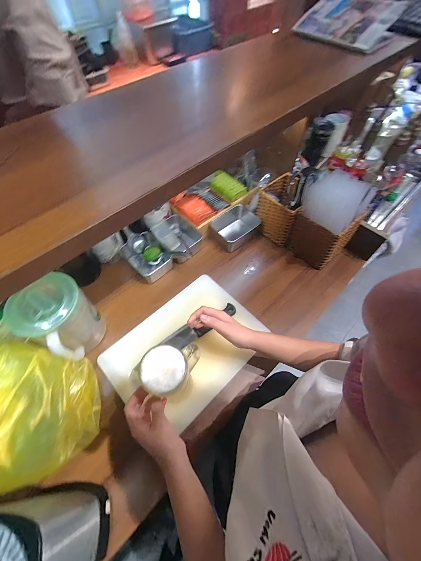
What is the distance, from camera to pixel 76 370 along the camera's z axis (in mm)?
517

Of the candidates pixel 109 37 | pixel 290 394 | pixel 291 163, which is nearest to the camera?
pixel 290 394

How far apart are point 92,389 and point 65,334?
0.435ft

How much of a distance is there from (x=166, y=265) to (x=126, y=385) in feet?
1.024

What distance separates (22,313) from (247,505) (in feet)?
1.532

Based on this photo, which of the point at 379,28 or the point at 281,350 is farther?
the point at 379,28

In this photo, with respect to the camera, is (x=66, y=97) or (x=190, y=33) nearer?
(x=66, y=97)

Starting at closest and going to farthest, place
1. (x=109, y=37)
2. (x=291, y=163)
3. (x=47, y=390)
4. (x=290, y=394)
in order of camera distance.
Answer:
(x=290, y=394) < (x=47, y=390) < (x=291, y=163) < (x=109, y=37)

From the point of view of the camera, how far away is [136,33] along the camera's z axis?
1565 mm

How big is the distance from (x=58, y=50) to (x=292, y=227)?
0.802 m

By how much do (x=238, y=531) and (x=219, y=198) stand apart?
72.6 centimetres

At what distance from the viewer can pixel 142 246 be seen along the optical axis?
26.85 inches

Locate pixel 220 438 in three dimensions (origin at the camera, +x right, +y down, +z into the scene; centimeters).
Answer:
(2.0, 31.8, 48.4)

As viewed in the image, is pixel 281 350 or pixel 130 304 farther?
pixel 130 304

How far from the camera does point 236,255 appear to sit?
0.731 metres

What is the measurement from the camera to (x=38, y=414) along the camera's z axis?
1.320ft

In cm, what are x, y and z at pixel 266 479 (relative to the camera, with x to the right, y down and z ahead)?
(5.6, 19.8, 23.9)

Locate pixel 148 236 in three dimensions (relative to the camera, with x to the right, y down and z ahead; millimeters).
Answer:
(-183, -128, 703)

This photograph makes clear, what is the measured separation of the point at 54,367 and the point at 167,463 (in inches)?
11.13

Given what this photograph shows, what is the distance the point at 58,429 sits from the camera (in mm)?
426

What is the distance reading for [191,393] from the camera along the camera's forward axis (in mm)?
530

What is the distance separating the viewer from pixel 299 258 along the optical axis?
700 millimetres

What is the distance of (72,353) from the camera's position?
0.478m
